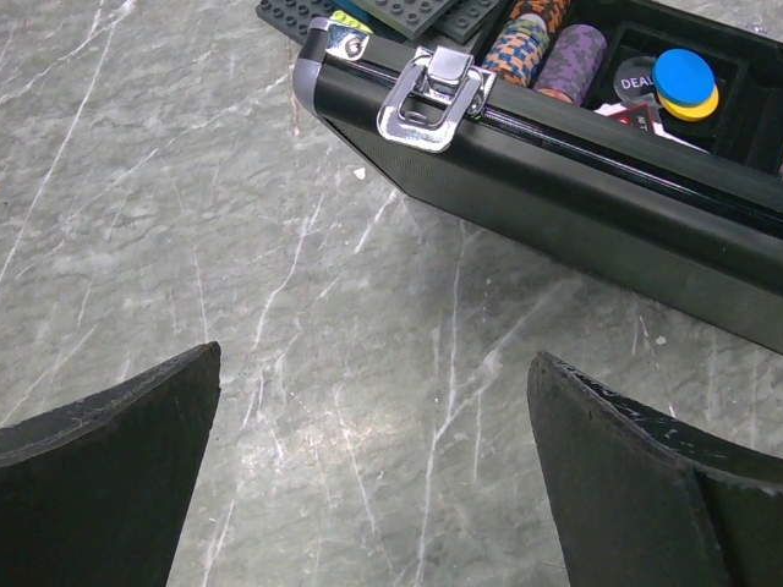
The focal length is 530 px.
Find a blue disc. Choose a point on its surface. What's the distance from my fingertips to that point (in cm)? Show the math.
Where the fingertips would meet: pixel (372, 359), depth: about 14.9 cm
Blue disc: pixel (684, 72), depth: about 41.3 cm
Ahead = object depth - fingertip depth = 41.3 - 14.9 = 26.4 cm
Right of the fingertips: about 23.6 cm
Down from the fingertips: about -19.4 cm
Straight-line distance = sqrt(ahead^2 + right^2 + down^2) = sqrt(26.4^2 + 23.6^2 + (-19.4)^2) = 40.4 cm
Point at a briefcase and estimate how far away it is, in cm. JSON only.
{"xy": [635, 234], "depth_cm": 17.2}
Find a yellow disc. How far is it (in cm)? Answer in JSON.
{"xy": [699, 108], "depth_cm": 41.2}
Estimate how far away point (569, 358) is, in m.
0.371
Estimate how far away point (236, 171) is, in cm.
43.4
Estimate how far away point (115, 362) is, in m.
0.387
